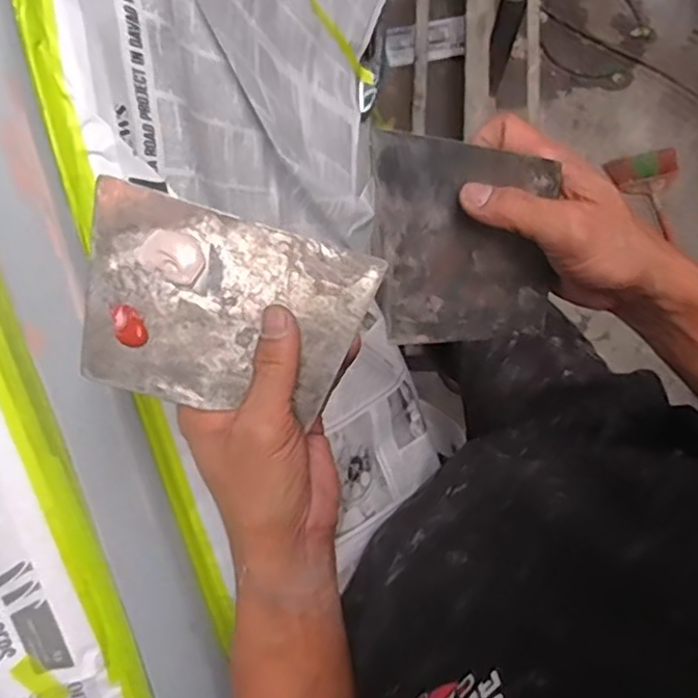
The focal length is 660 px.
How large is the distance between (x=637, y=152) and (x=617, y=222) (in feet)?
7.797

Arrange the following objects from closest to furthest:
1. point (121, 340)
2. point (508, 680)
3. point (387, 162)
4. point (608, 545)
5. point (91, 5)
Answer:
point (508, 680) < point (608, 545) < point (121, 340) < point (387, 162) < point (91, 5)

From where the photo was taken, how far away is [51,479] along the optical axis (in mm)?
429

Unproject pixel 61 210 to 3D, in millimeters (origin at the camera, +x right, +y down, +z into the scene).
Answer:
(-167, -81, 386)

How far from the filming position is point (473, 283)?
399mm

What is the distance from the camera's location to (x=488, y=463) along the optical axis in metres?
0.451

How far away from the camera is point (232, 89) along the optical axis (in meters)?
0.573

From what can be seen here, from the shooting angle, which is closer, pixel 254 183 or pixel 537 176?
pixel 537 176

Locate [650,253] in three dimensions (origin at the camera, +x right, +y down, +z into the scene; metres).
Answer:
(0.157, -0.049, 0.344)

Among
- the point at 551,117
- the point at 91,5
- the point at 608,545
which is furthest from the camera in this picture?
the point at 551,117

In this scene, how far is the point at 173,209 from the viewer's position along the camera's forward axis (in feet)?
1.064

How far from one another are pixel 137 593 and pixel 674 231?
7.694 ft

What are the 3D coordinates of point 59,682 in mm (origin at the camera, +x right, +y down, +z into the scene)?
(-203, 234, 465)

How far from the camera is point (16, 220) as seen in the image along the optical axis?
0.377 m

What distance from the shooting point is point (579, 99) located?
8.319ft

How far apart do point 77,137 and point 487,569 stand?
33.9 cm

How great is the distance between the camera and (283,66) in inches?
28.92

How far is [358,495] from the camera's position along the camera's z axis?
1.842 ft

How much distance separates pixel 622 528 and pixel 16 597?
1.257ft

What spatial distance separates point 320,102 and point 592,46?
7.096 feet

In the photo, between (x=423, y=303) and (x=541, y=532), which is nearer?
(x=541, y=532)

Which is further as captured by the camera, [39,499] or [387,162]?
[39,499]

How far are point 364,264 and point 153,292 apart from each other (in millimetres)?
105
